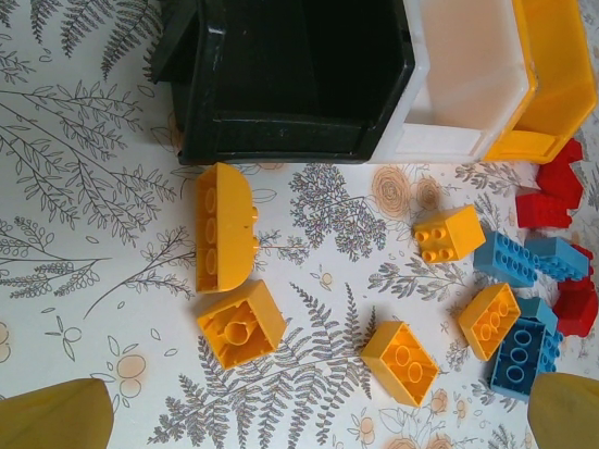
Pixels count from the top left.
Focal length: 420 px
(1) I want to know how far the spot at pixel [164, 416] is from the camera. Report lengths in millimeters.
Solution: 206 mm
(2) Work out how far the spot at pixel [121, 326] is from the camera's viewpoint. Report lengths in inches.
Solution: 8 in
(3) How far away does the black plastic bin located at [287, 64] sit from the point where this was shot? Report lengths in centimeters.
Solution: 28 cm
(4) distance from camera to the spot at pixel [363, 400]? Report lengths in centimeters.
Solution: 27 cm
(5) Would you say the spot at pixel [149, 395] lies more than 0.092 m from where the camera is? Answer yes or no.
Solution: yes
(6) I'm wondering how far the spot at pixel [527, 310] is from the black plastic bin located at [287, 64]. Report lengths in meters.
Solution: 0.28 m
